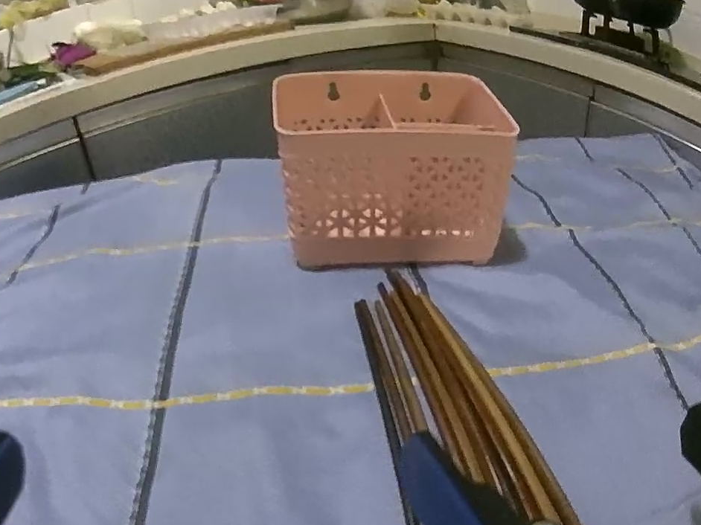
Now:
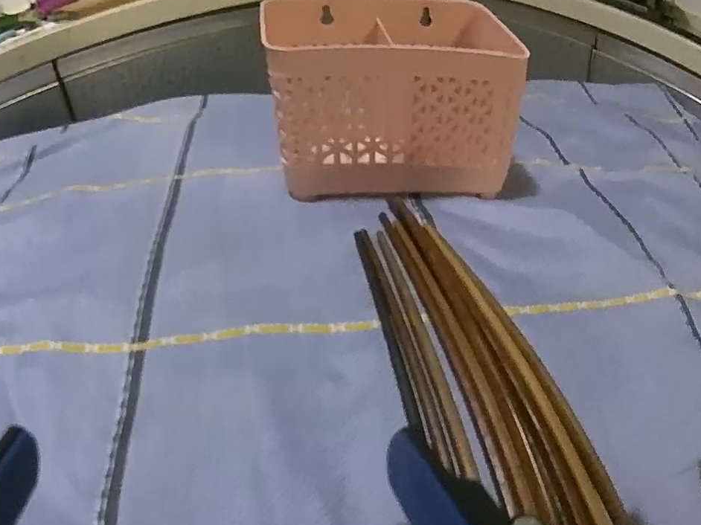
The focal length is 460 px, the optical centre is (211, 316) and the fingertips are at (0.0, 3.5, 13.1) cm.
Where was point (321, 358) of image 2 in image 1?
[320, 416]
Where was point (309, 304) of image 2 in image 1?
[312, 368]
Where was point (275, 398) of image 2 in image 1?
[279, 449]
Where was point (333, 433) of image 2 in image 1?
[329, 480]
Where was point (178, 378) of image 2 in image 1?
[194, 432]
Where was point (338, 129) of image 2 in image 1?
[341, 205]
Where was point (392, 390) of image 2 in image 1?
[382, 443]
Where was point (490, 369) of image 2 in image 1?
[471, 427]
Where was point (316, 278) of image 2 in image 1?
[318, 344]
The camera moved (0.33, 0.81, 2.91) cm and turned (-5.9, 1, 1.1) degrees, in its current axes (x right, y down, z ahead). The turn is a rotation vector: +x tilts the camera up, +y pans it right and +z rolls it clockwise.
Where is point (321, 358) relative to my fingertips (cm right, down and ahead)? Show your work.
Match in image 1: (320, 416)
Lens distortion: too large to triangulate
Depth by eye ~ 20.4 cm
Right of the camera = (x - centre x) * depth / focal length = (321 - 211) * 20.4 / 460 = 4.9 cm
Down from the camera = (y - centre y) * depth / focal length = (358 - 316) * 20.4 / 460 = 1.9 cm
From the fingertips = (right, down, depth) - fingertips = (4.9, 1.9, 20.4) - (0.0, 3.5, 13.1) = (4.9, -1.6, 7.3) cm
If I closed now, would that point be between the fingertips? no
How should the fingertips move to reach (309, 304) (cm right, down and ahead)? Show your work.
Match in image 1: (312, 368)
Lens distortion: too large to triangulate
Depth by eye ~ 22.6 cm
Right of the camera = (x - centre x) * depth / focal length = (309 - 211) * 22.6 / 460 = 4.8 cm
Down from the camera = (y - centre y) * depth / focal length = (304 - 316) * 22.6 / 460 = -0.6 cm
From the fingertips = (right, down, depth) - fingertips = (4.8, -0.6, 22.6) - (0.0, 3.5, 13.1) = (4.8, -4.1, 9.5) cm
If I closed now, would that point be between the fingertips? no
